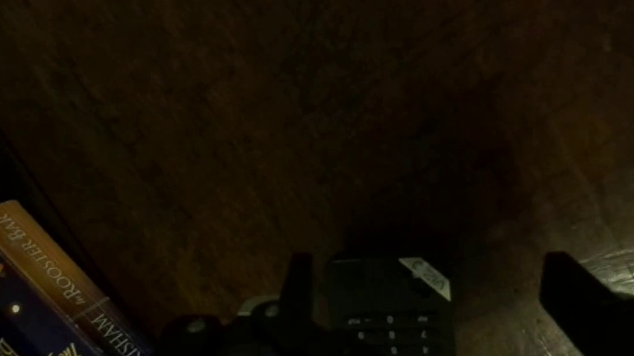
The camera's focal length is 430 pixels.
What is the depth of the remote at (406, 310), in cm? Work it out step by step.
Physical size ≈ 5.3 cm
Endpoints: (328, 313), (450, 309)
Apparent size = √((450 − 328)² + (313 − 309)²) = 122 px
Distance = focal length × physical size ÷ apparent size = 430 × 5.3 ÷ 122 = 18.7 cm
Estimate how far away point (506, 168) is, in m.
0.19
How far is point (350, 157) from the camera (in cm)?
19.9
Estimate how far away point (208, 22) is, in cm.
19.9
